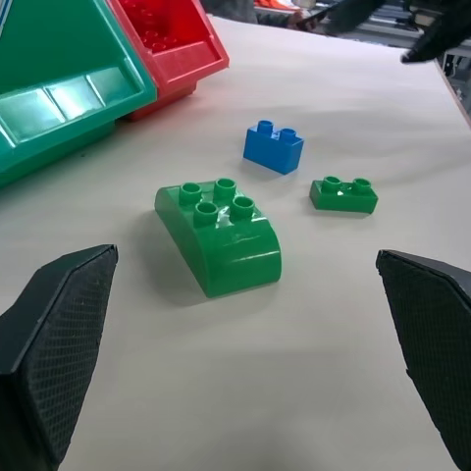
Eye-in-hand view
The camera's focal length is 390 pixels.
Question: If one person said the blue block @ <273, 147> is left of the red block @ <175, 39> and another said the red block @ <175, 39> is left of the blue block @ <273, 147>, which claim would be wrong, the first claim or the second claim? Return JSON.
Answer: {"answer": "the first claim"}

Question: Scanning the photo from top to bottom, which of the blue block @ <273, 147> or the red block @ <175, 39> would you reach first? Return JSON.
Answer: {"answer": "the red block"}

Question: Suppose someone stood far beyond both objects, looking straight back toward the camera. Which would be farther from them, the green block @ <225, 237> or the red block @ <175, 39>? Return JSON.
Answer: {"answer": "the green block"}

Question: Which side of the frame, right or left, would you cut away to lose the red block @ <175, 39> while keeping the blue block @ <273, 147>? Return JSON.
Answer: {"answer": "left"}

